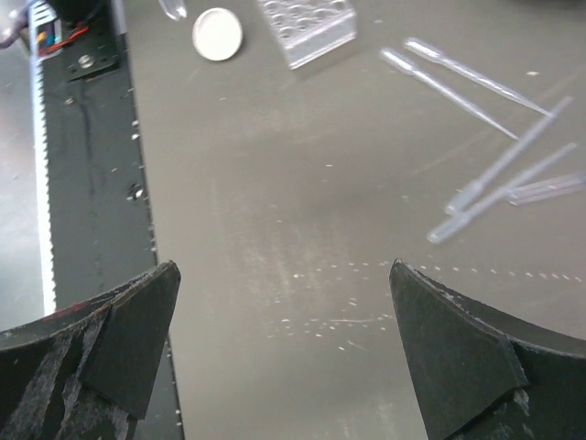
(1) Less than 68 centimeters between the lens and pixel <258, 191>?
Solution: yes
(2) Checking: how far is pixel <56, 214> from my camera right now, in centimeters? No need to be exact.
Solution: 39 centimeters.
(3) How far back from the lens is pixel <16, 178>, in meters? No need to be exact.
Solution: Depth: 0.41 meters.
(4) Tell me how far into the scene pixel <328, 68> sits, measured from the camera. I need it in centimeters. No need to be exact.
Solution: 38 centimeters from the camera.
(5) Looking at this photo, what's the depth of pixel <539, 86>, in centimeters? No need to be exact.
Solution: I'd estimate 33 centimeters.
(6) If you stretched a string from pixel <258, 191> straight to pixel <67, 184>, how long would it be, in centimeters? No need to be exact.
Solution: I'd say 22 centimeters.
